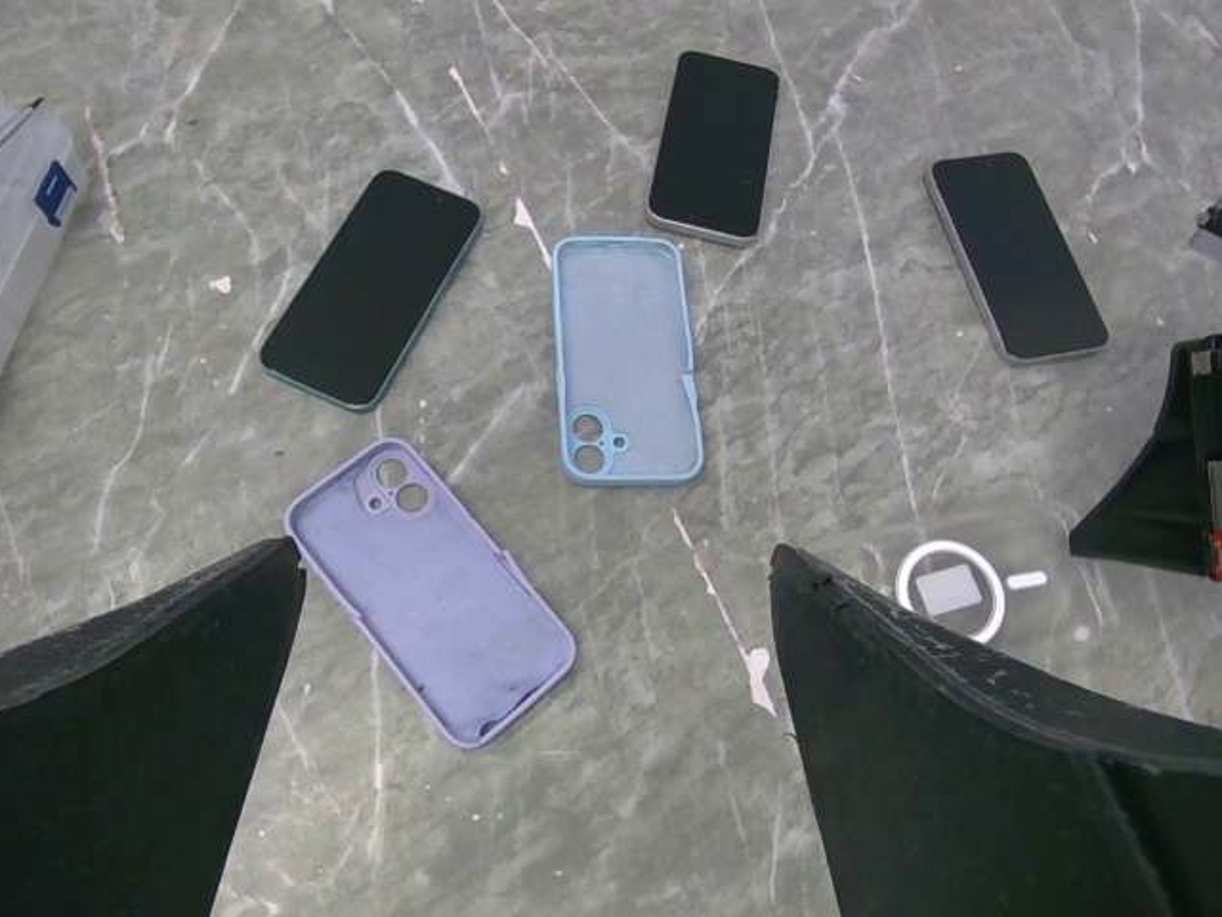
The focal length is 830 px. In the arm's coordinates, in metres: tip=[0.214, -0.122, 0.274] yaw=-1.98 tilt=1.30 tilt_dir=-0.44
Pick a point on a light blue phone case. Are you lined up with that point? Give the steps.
Light blue phone case: at (625, 358)
Going straight down, the gripper lands at: (498, 719)
Offset right in the image ≈ 0.063 m
Offset up in the image ≈ 0.196 m
Image right, in the arm's axes = (cos(yaw), sin(yaw)) = (cos(-1.98), sin(-1.98)) = (-0.398, -0.917)
Image up, in the arm's axes = (-sin(yaw), cos(yaw)) = (0.917, -0.398)
Move = offset right · image right + offset up · image up = 0.063 · (-0.398, -0.917) + 0.196 · (0.917, -0.398) = (0.155, -0.136) m
Target = tip + move = (0.214, -0.122) + (0.155, -0.136) = (0.369, -0.258) m
Distance to move = √(0.155² + (-0.136)²) = 0.206 m
Lined up (within 0.02 m)? 0.206 ≥ 0.02, so no
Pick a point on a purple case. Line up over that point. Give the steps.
Purple case: at (468, 635)
Going straight down, the gripper lands at: (498, 719)
Offset right in the image ≈ -0.016 m
Offset up in the image ≈ 0.040 m
Image right, in the arm's axes = (cos(yaw), sin(yaw)) = (cos(-1.98), sin(-1.98)) = (-0.398, -0.917)
Image up, in the arm's axes = (-sin(yaw), cos(yaw)) = (0.917, -0.398)
Move = offset right · image right + offset up · image up = -0.016 · (-0.398, -0.917) + 0.040 · (0.917, -0.398) = (0.043, -0.001) m
Target = tip + move = (0.214, -0.122) + (0.043, -0.001) = (0.257, -0.123) m
Distance to move = √(0.043² + (-0.001)²) = 0.043 m
Lined up before the move (within 0.02 m)? 0.043 ≥ 0.02, so no
